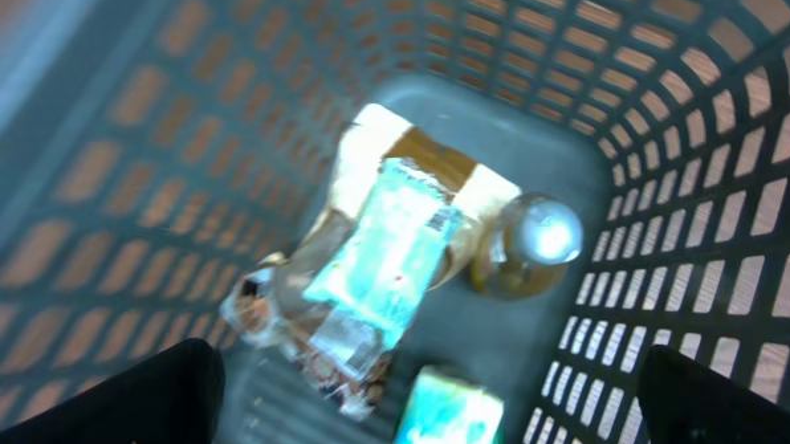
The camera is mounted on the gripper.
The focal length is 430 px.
sideways offset the basket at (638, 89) vs gripper
Round it. Answer: Right 14 centimetres.
Is the gripper going to be short of the basket even after moving 50 centimetres in the direction it points? Reply YES or NO. Answer: NO.
